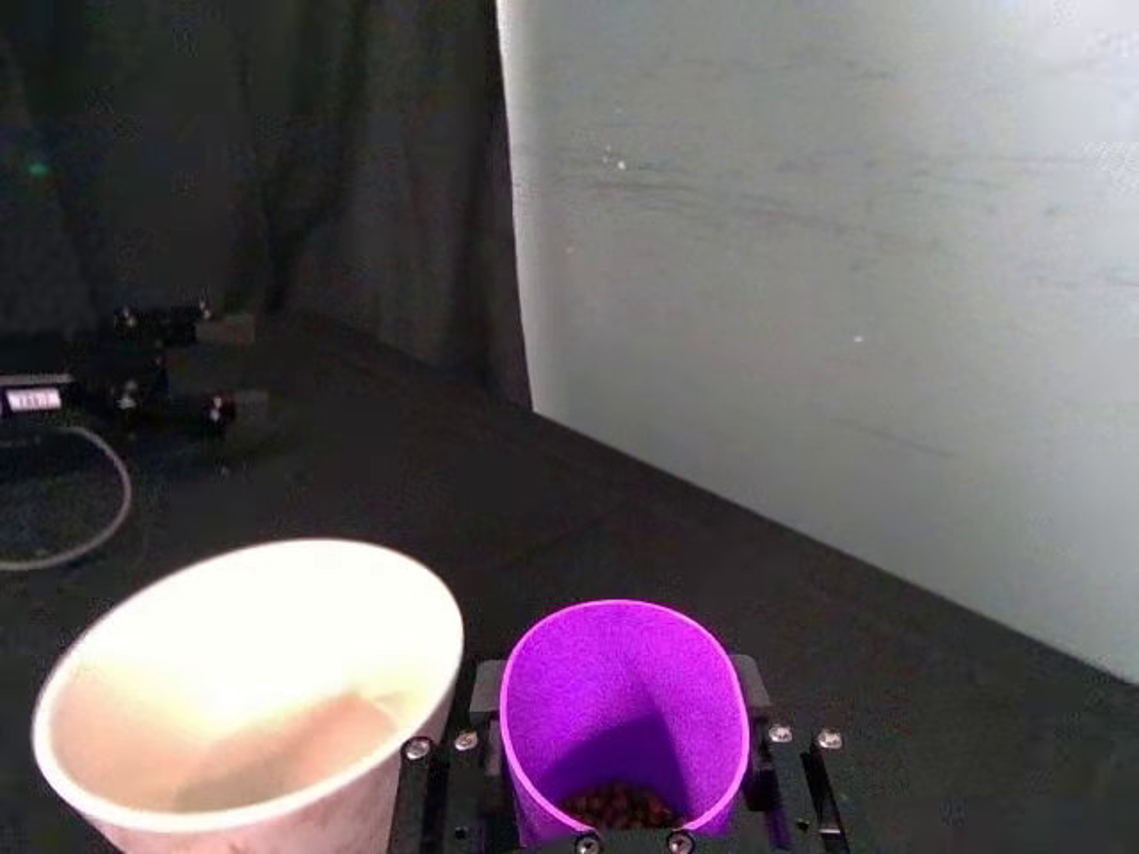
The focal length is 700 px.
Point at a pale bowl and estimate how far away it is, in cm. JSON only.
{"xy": [251, 703], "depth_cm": 29.2}
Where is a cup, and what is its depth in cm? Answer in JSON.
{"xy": [605, 684], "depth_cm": 16.6}
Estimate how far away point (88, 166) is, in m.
0.702
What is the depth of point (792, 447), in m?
0.771
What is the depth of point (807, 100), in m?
0.648
